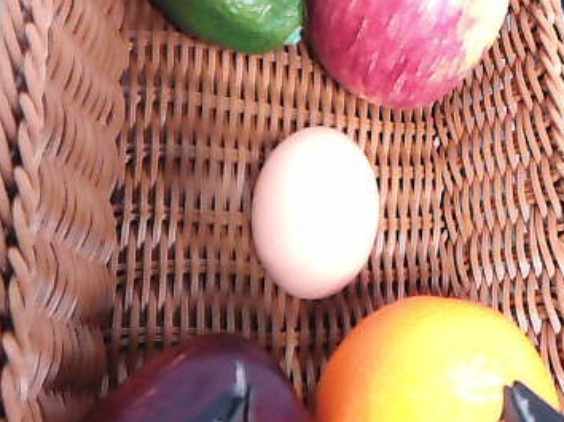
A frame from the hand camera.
Operator: How about the egg, does it exceed 2 cm across? Reply YES or NO.
Robot: YES
Operator: Please tell me the depth of the basket as seen from the camera. Answer in a sentence.
Robot: The camera sees the basket at a depth of 25.7 cm.
Operator: Tell me the distance from the camera to the egg. Answer in a sentence.
Robot: The distance from the camera to the egg is 23.9 cm.
